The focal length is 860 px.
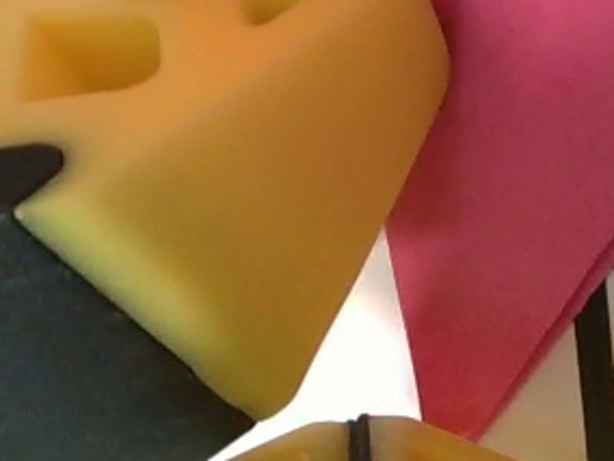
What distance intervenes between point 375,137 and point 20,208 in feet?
0.101

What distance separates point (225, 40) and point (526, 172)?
31 millimetres

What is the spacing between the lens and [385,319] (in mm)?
104

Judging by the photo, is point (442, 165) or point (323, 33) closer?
point (323, 33)

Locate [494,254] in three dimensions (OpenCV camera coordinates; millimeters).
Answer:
(19, 2, 85)

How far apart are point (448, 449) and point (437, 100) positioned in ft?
0.108

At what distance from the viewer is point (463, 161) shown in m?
0.083

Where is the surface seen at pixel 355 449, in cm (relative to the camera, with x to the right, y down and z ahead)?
(0.5, 2.0, 8.3)

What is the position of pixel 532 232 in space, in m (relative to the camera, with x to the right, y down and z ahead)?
(0.021, 0.000, 0.080)

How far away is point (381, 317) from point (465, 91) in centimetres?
3.5

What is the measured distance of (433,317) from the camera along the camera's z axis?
9.5 cm

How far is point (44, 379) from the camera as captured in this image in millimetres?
66

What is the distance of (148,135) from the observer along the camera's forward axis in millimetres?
57

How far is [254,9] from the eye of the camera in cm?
6.8

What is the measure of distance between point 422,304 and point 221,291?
37 mm

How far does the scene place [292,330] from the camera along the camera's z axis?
72 millimetres

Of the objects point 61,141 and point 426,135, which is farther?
point 426,135

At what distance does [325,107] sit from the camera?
66 mm

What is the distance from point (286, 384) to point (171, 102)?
0.028 metres

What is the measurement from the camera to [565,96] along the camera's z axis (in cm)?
7.2

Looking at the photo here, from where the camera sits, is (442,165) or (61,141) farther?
(442,165)
